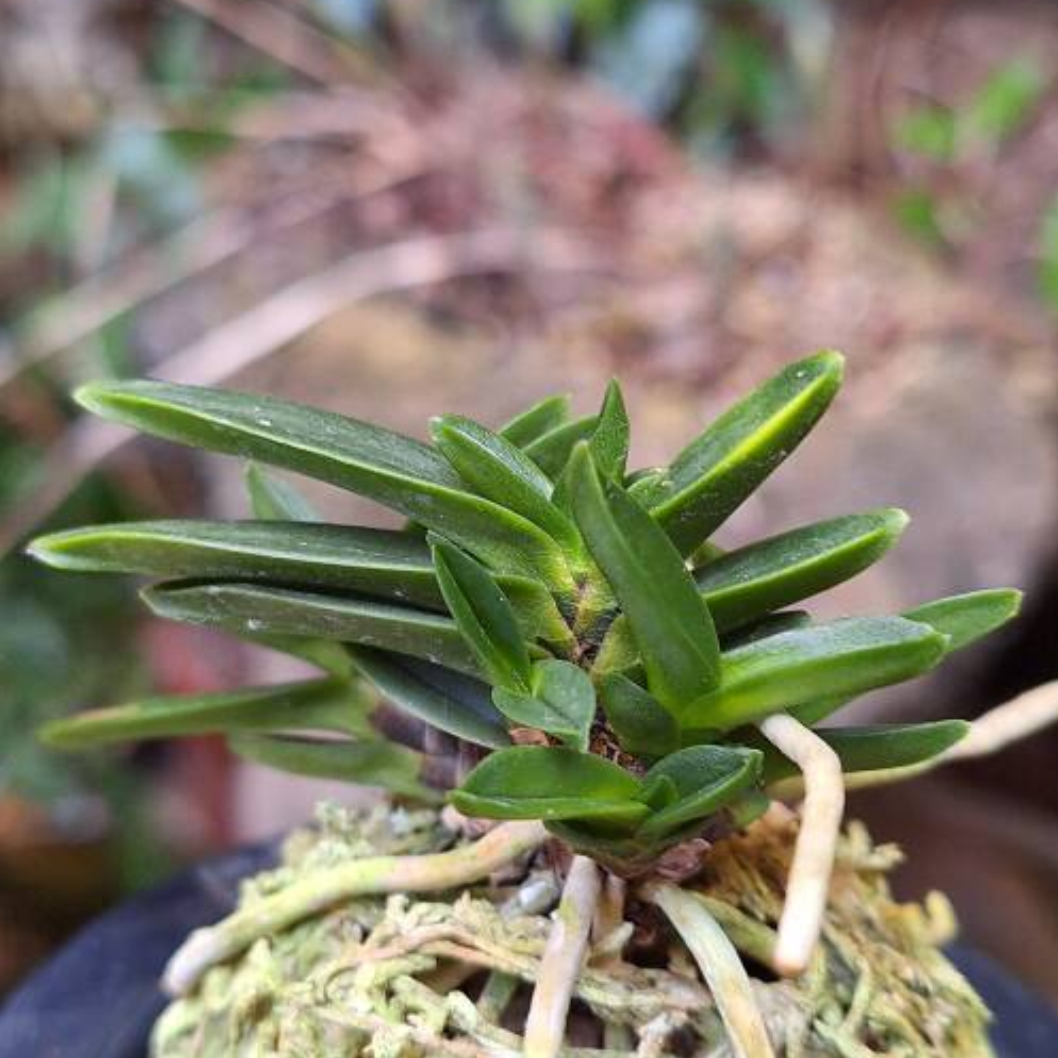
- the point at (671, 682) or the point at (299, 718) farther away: The point at (299, 718)
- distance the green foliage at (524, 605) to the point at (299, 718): 30 millimeters
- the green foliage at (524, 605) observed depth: 170 millimeters
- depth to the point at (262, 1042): 179 millimeters
